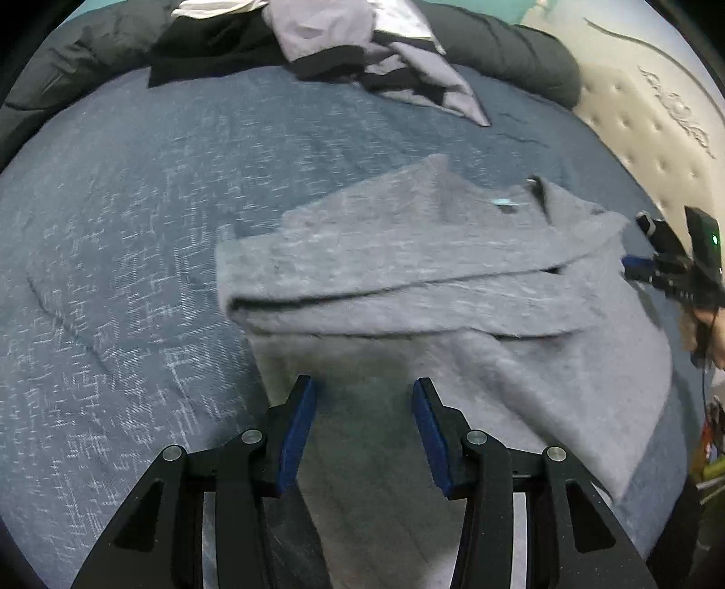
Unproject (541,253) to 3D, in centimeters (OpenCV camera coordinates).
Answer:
(13.0, -4.0, 17.0)

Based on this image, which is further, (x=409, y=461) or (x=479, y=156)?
(x=479, y=156)

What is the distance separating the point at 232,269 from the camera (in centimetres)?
11.9

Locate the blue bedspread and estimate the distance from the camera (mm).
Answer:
(136,227), 137 mm

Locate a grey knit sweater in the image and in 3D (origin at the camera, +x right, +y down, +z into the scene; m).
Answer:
[408,272], at (0.023, -0.018, 0.135)

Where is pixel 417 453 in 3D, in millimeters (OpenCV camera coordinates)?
(26, 67, 116)

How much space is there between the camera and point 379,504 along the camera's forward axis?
0.343ft

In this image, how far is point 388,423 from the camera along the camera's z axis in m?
0.12

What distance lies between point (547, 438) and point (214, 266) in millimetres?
213

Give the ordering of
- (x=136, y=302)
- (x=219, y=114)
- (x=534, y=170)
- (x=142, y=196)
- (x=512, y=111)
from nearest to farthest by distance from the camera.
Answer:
(x=136, y=302), (x=142, y=196), (x=219, y=114), (x=534, y=170), (x=512, y=111)

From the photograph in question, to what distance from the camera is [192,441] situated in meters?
0.10

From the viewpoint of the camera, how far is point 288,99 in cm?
23.6

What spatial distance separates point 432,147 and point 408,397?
24.1 centimetres

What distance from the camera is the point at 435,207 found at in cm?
17.2

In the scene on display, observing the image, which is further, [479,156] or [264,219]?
[479,156]

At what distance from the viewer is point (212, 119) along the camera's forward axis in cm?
19.7

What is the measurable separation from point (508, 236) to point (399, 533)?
184 millimetres

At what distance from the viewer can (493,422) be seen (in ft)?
0.41

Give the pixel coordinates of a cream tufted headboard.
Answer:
(644, 118)

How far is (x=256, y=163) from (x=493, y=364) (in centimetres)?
20.8
